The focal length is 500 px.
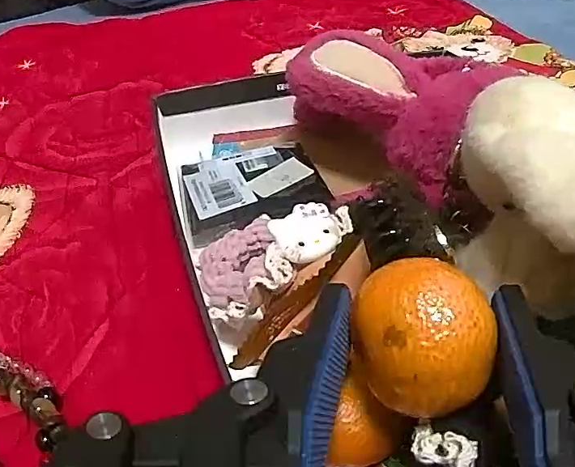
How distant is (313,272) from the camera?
0.513 feet

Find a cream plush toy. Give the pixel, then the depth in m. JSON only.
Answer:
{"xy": [571, 170], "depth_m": 0.109}

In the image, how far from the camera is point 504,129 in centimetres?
13.5

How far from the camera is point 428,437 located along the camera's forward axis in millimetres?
105

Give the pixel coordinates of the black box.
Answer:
(174, 163)

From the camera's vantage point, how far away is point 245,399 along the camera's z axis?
0.086m

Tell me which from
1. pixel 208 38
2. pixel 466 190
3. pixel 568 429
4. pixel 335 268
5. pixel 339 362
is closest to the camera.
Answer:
pixel 568 429

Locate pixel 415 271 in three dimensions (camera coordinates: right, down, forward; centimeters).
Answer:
(3.0, 0.9, 11.3)

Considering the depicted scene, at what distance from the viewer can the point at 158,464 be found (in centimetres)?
7.6

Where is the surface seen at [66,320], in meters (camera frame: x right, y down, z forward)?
(-0.101, 0.040, 0.205)

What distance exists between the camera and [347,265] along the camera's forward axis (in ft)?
0.505

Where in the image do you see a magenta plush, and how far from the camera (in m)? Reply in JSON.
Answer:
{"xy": [393, 97], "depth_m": 0.217}

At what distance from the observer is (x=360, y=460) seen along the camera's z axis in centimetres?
12.7

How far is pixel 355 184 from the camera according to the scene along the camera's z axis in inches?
9.90

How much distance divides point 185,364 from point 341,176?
0.126 m

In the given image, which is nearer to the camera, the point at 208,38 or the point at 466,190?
the point at 466,190

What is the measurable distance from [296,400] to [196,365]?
0.106 meters

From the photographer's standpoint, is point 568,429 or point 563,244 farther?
point 563,244

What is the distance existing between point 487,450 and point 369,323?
4.0cm

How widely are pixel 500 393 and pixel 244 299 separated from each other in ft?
0.293

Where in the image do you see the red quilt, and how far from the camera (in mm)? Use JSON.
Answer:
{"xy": [38, 115], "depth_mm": 379}
